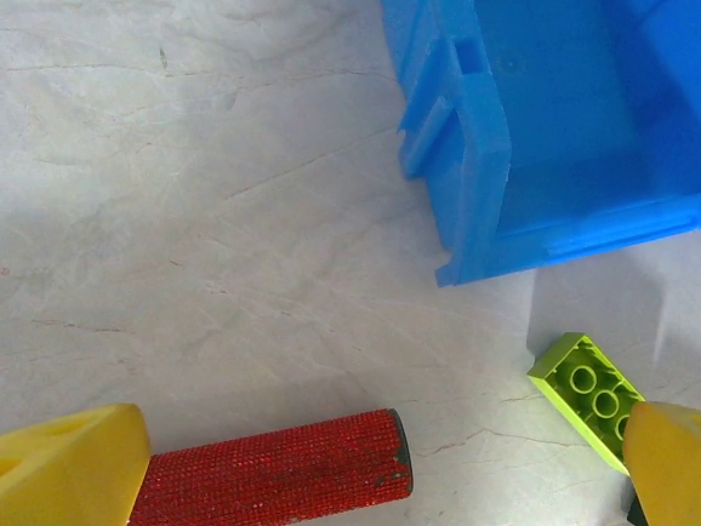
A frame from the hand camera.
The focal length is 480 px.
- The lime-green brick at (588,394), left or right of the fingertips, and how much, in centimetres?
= 10.0 right
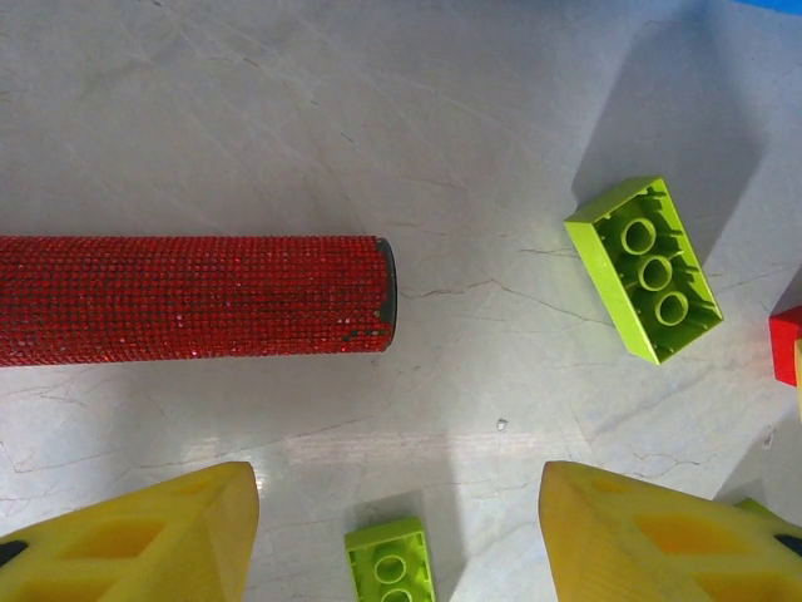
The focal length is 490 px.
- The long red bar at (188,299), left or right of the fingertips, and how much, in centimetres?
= 5.8 left
